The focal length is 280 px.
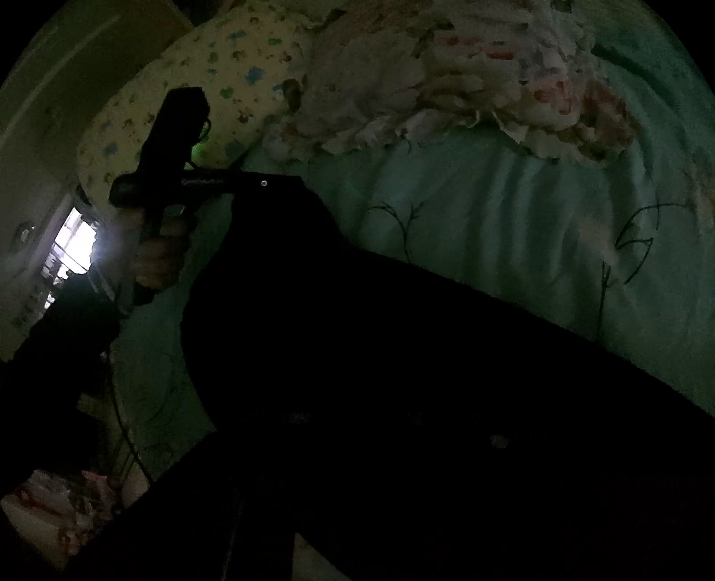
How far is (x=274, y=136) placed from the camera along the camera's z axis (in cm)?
36.8

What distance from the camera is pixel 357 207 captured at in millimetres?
227

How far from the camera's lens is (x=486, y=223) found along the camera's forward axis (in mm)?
158

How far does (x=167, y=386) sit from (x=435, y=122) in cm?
39.7

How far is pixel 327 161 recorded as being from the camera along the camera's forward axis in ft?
0.974

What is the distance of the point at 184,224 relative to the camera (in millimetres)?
227

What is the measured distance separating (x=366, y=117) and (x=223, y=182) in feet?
0.592

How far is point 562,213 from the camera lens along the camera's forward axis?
13.1cm

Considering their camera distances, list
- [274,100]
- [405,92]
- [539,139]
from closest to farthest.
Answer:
[539,139] → [405,92] → [274,100]

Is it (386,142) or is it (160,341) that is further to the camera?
(160,341)

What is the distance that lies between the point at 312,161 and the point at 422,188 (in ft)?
0.592

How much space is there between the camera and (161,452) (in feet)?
0.647

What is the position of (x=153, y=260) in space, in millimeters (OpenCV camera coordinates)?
(-198, -33, 216)

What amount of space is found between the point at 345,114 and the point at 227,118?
0.211m

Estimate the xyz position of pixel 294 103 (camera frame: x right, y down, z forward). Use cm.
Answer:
(-10.0, -31.6, 36.9)

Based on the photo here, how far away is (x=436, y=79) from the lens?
0.637 feet

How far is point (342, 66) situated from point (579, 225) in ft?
1.025

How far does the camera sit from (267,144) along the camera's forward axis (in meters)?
0.369

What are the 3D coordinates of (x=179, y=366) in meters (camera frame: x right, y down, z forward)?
(-0.194, 0.079, 0.252)

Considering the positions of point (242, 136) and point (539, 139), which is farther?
point (242, 136)

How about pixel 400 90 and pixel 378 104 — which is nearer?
pixel 400 90

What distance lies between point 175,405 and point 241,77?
48.8 centimetres

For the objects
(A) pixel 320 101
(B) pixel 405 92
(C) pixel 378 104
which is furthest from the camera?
(A) pixel 320 101
